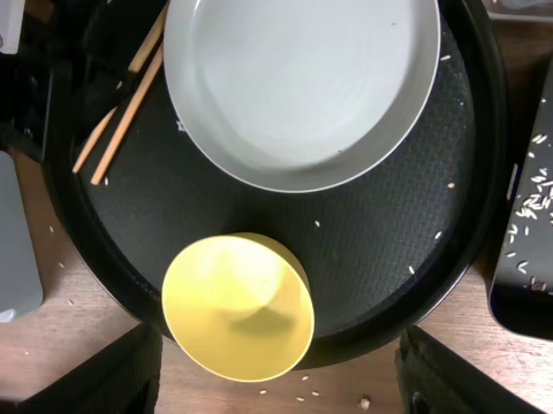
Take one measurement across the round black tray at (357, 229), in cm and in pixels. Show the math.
Actual span ≈ 34.8 cm
Opposite edges: (86, 260), (504, 151)
Span in the image = √((504 − 86)² + (260 − 151)²) = 432 px
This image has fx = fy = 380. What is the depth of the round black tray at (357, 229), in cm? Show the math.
Depth = focal length × actual span ÷ span in the image = 380 × 34.8 ÷ 432 = 30.6 cm
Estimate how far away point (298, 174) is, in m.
0.282
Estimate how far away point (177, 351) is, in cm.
36.7
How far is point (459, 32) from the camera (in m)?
0.231
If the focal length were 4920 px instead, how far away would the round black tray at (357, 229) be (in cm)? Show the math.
Depth = focal length × actual span ÷ span in the image = 4920 × 34.8 ÷ 432 = 396.3 cm
